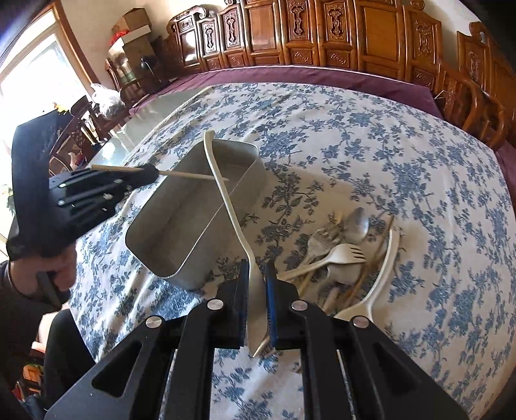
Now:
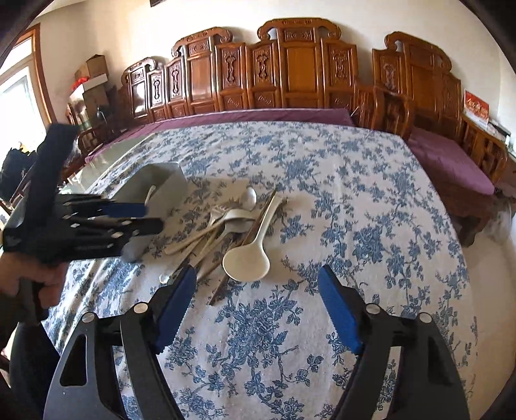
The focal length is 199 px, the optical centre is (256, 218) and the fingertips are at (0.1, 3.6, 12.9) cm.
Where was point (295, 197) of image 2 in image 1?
[408, 229]
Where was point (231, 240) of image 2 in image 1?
[331, 287]
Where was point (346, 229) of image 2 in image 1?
[450, 290]
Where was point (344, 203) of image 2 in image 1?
[454, 250]
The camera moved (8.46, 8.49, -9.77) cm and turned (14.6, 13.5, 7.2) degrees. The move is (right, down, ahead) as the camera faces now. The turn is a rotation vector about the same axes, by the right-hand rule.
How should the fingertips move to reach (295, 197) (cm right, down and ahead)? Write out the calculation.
In image 1: (408, 229)
Lens distortion: large, but it mostly cancels out here
Without the rotation = (408, 229) rotated by (-14.6, -13.5, -7.2) degrees = (351, 262)
Parallax in y = 262 - 197 = 65 px
Pixels from centre = 262 - 218 = 44 px
Depth = (focal length * move down - pixels from centre * move ahead) / parallax = (199 * 8.49 - 44 * (-9.77)) / 65 = (1689.51 - (-429.88)) / 65 = 2119.39 / 65 = 32.6 cm
Right of the camera = (x - centre x) * depth / focal length = (295 - 256) * 32.6 / 199 = 6.4 cm
Down from the camera = (y - centre y) * depth / focal length = (197 - 218) * 32.6 / 199 = -3.4 cm
From the fingertips = (right, down, depth) - fingertips = (6.4, -3.4, 32.6) - (0.1, 3.6, 12.9) = (6.3, -7.0, 19.7) cm
Is that point where the fingertips would close? no
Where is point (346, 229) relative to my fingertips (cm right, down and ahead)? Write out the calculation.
In image 1: (450, 290)
Lens distortion: too large to triangulate
Estimated depth ~ 27.0 cm
Right of the camera ~ 13.1 cm
Down from the camera ~ 1.6 cm
From the fingertips = (right, down, depth) - fingertips = (13.1, 1.6, 27.0) - (0.1, 3.6, 12.9) = (13.0, -2.0, 14.1) cm
Is that point where the fingertips would close? no
